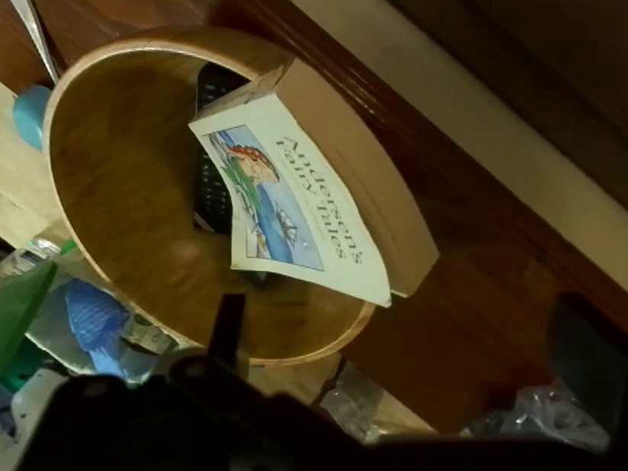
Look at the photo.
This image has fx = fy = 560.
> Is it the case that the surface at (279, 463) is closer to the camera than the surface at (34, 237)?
Yes
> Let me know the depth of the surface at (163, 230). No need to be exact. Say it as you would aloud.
Fifty-two centimetres
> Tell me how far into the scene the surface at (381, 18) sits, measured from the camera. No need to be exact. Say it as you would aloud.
Seventy-six centimetres
